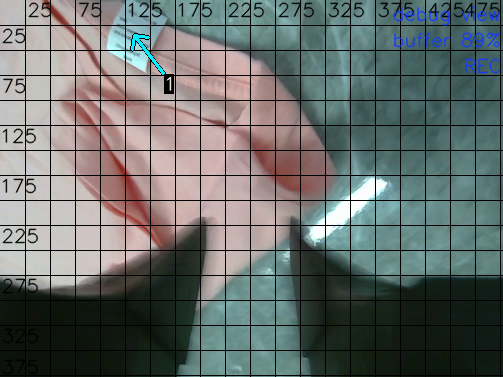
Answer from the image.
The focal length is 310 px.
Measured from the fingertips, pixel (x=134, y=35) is 13.0 cm away.
